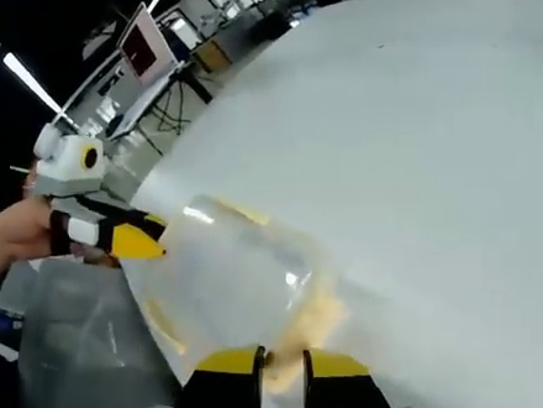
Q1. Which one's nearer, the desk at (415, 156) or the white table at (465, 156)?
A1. The white table

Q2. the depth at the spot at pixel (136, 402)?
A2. 19.3 centimeters

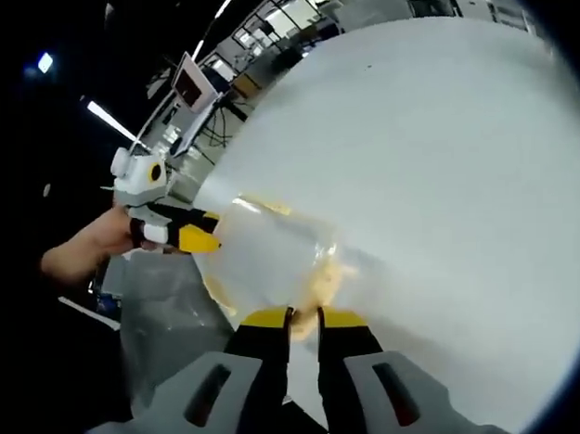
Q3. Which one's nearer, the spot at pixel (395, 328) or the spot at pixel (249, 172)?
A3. The spot at pixel (395, 328)

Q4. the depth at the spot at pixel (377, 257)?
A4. 17.3 centimeters

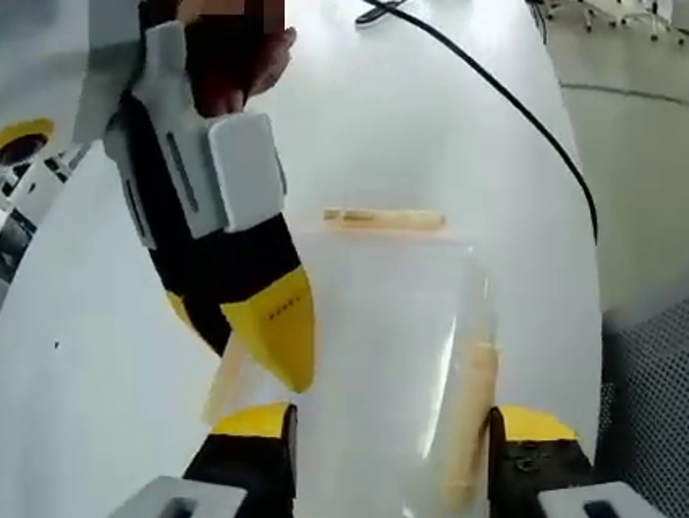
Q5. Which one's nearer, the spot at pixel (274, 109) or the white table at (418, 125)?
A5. The white table at (418, 125)

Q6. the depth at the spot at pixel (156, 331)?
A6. 29.1 centimeters

